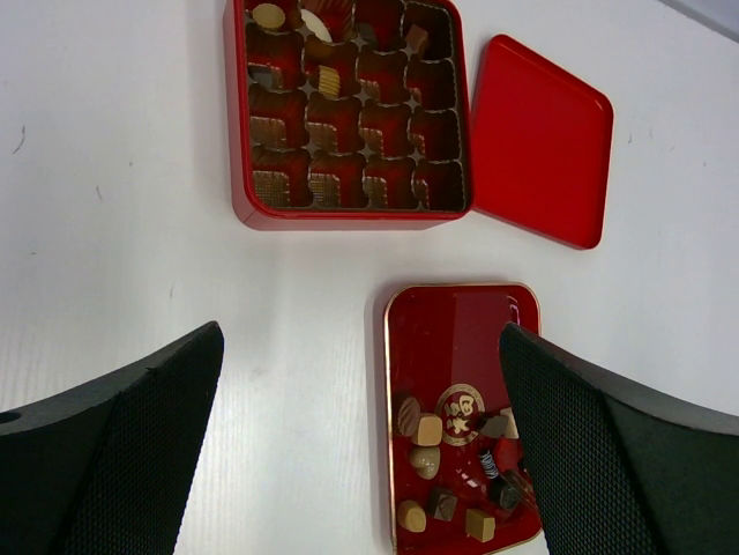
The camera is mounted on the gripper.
Distance of pixel (x=32, y=82) from the lens? Give it in cm. Answer: Around 29.2 centimeters.
Estimate the camera's range to pixel (x=688, y=177). Give it in cm. Answer: Around 59.0 centimeters.
How far from the camera would you say pixel (x=293, y=269) is? Give it in cm. Answer: Around 35.7 centimeters.
Depth difference? pixel (x=271, y=213) vs. pixel (x=4, y=422). Give it in cm. Answer: Around 22.5 centimeters.
What depth does the camera see pixel (x=464, y=82) at? Give it in cm. Answer: Around 37.2 centimeters.
In the actual world, pixel (x=464, y=82) is how far from pixel (x=32, y=82)? Give it in cm. Answer: Around 31.0 centimeters.
